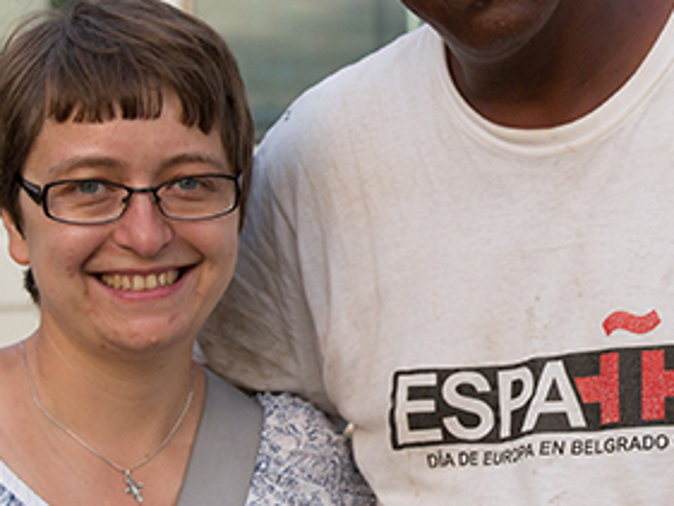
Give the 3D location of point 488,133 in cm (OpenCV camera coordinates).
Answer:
(18, -14, 184)

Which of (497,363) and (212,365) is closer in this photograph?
(497,363)

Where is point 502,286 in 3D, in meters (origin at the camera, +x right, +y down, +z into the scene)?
(0.19, 0.04, 1.82)

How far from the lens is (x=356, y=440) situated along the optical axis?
2.01 metres

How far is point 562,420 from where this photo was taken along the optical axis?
1769 millimetres

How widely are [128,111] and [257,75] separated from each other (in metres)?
2.12

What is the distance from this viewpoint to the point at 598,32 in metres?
1.83

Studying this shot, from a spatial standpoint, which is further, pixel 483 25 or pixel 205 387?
pixel 205 387

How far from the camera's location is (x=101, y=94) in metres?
1.93

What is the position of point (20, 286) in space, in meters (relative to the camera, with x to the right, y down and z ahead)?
(-0.76, 0.08, 3.89)

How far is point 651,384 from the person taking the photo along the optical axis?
5.69 feet

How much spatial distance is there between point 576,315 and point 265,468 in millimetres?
497

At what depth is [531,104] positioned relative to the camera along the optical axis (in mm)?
1829

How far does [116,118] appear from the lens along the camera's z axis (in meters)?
1.93

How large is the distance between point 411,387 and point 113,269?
39 cm

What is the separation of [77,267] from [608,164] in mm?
657

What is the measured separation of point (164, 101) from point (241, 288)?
31 centimetres

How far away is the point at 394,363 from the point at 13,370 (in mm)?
505

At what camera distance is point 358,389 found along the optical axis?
1947mm

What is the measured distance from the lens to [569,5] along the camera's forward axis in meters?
1.82
